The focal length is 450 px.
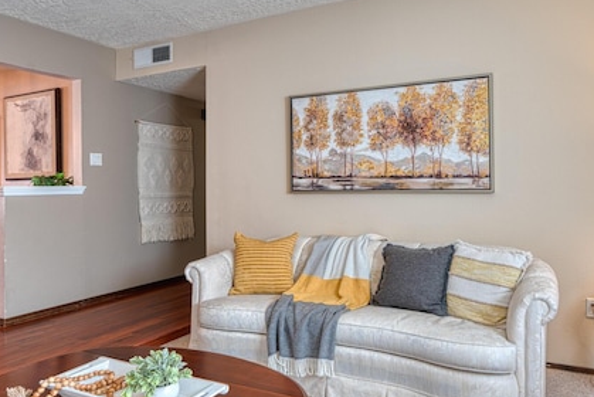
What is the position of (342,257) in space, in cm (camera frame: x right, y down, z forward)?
(31, 39, 295)

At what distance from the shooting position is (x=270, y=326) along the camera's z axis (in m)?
2.57

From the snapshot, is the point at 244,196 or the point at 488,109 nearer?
the point at 488,109

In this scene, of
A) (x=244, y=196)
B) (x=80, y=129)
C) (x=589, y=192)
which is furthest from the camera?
(x=80, y=129)

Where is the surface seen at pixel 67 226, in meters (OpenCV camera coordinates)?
(-2.14, 0.25, 4.58)

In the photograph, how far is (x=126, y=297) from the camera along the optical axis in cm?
507

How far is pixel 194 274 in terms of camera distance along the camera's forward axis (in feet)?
9.90

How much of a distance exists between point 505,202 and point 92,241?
3950mm

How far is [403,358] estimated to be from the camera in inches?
86.6

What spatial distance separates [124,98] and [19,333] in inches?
96.5

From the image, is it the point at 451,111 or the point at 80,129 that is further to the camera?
the point at 80,129

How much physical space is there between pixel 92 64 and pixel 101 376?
378 centimetres

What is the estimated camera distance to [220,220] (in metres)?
4.11

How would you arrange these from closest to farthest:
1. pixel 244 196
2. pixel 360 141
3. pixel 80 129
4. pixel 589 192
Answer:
pixel 589 192
pixel 360 141
pixel 244 196
pixel 80 129

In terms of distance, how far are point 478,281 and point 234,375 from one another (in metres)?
1.36

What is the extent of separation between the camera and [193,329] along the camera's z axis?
9.90 feet

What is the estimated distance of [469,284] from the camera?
235 cm

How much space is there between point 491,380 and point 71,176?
4.24 m

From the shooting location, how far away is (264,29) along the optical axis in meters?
3.82

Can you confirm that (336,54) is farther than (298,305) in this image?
Yes

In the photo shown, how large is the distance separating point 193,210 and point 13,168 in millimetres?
1967

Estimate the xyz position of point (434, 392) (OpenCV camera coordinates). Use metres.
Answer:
(0.66, 0.92, 2.08)

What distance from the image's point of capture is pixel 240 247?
3203mm
